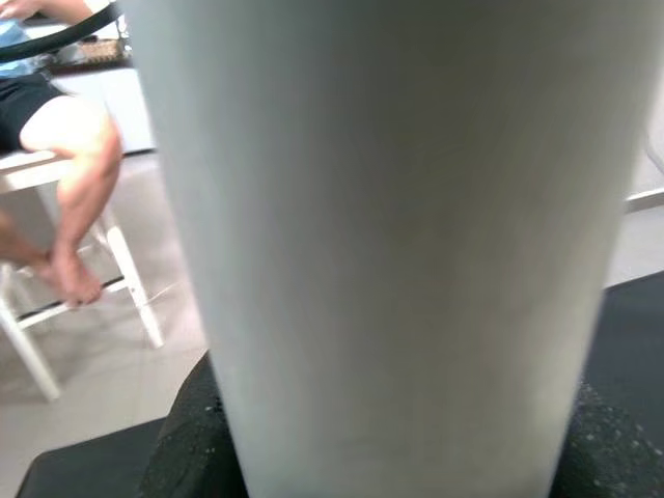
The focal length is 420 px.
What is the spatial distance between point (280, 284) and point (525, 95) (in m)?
0.033

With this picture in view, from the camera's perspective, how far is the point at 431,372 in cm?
5.4

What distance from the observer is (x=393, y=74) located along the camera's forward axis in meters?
0.040

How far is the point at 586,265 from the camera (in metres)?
0.051

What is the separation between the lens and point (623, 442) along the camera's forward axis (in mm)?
63

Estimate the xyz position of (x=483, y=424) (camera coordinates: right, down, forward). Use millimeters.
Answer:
(20, 25, 59)

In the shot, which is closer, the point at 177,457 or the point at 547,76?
the point at 547,76

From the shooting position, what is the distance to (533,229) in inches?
1.84

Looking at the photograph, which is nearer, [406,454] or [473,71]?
[473,71]

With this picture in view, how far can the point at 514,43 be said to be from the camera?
39mm

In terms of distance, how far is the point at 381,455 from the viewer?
61 mm

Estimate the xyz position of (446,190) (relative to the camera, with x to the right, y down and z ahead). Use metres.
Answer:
(0.011, -0.006, 0.044)

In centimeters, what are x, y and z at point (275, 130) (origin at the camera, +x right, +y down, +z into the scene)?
(-0.6, -1.2, 4.3)

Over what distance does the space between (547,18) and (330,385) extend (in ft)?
0.156

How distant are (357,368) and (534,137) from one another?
34 mm

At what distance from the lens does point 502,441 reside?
0.199ft

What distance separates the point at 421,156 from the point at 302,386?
1.34 inches

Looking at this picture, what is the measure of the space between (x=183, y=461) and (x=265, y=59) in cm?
5.5

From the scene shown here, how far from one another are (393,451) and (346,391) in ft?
0.043

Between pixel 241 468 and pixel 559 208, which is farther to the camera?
pixel 241 468

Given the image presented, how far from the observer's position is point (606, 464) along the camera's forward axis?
0.199 feet
